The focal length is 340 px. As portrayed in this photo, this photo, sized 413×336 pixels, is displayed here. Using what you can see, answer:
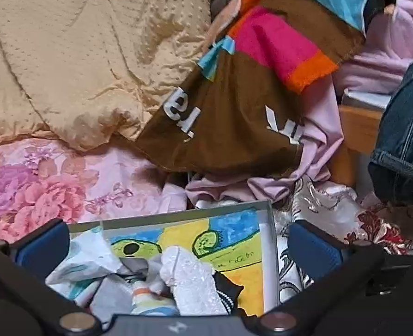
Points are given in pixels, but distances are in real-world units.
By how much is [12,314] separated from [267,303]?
308mm

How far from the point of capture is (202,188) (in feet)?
1.791

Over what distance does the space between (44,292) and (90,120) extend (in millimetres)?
610

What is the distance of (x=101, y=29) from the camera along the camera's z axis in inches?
34.07

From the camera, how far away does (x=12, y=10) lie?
79.3 centimetres

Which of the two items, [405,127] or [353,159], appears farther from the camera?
[353,159]

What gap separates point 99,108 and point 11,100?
0.900 ft

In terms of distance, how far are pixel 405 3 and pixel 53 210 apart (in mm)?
754

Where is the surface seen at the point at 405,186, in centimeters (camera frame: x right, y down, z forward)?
(18.2, 2.1, 27.6)

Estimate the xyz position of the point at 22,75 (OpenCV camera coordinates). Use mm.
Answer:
(-462, -229, 753)

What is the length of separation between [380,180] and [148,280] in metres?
0.234

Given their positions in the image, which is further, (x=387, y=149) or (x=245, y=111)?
(x=245, y=111)

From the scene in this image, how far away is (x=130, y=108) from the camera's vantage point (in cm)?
66.6

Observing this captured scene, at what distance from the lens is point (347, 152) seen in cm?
46.5

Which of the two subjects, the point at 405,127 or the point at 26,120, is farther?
the point at 26,120

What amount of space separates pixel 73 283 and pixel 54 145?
0.447m

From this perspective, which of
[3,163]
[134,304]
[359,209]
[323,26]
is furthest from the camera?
[3,163]

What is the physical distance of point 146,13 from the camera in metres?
0.747

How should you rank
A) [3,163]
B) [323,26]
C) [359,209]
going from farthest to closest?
1. [3,163]
2. [323,26]
3. [359,209]

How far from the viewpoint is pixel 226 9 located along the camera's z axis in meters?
0.632

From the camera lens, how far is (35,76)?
29.72 inches

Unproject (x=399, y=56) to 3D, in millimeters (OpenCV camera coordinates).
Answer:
(318, -172, 472)

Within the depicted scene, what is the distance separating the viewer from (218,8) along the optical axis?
0.680 m
